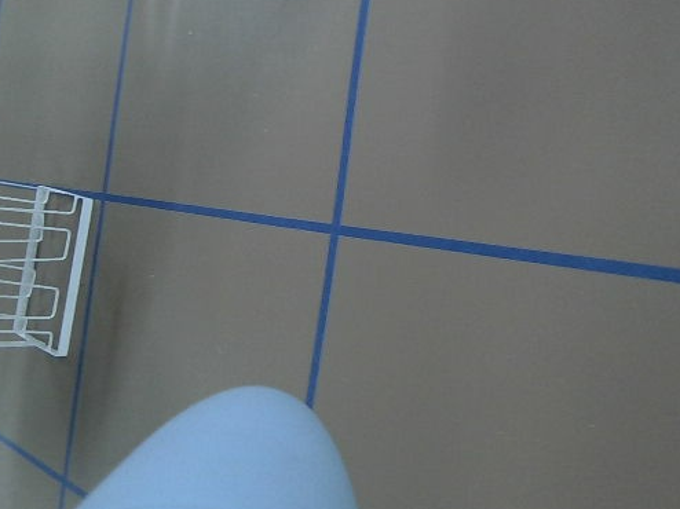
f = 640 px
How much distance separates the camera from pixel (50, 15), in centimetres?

The depth is 97.8 centimetres.

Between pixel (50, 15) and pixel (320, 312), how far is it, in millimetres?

I get 713 millimetres.

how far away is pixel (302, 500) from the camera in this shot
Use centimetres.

12.6 centimetres or so.

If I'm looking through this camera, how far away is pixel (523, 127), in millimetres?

That's 513 millimetres.

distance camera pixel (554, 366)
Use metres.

0.486 metres or so.

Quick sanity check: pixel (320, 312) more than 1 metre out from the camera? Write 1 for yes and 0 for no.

0

